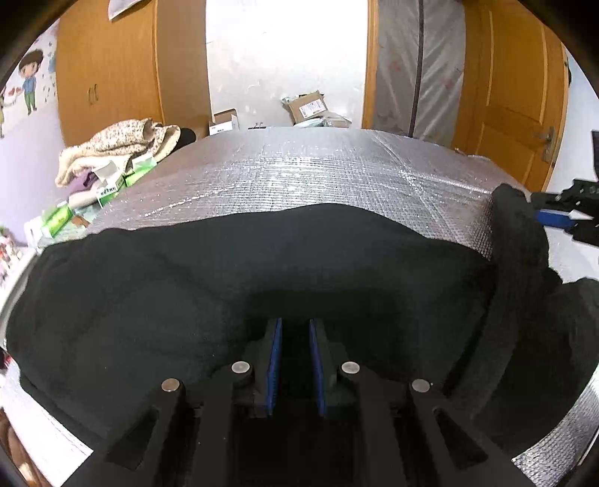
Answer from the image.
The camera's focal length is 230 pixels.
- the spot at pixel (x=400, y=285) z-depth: 5.2 in
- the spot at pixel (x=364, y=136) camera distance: 17.9 in
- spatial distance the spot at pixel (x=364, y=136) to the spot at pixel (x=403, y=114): 52.3 in
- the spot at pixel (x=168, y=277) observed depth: 5.3 in
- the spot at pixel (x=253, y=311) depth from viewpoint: 4.9 in
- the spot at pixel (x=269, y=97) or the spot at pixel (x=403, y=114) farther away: The spot at pixel (x=403, y=114)
